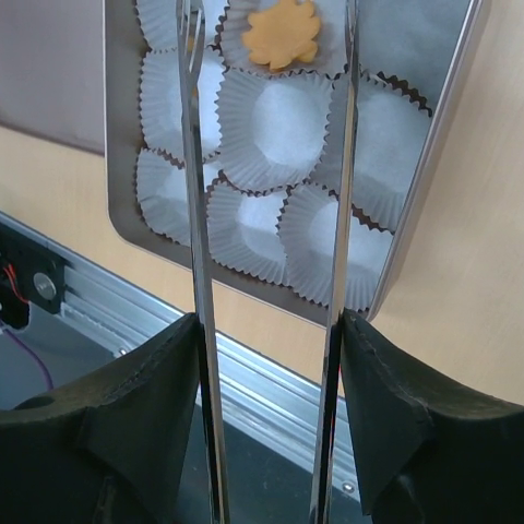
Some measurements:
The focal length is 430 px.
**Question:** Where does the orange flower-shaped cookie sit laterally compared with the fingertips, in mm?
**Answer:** right by 4

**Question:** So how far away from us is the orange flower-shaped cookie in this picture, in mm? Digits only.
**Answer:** 229

